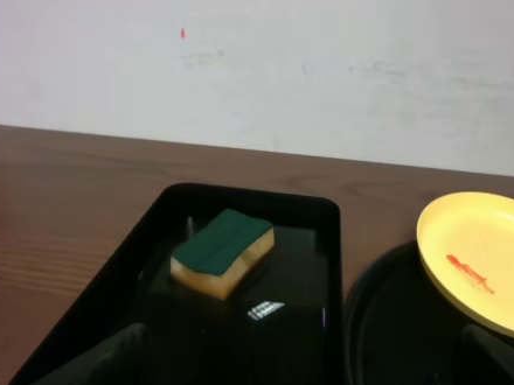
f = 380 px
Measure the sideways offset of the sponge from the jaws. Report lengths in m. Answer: left 0.079
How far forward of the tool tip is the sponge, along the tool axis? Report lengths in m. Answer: 0.217
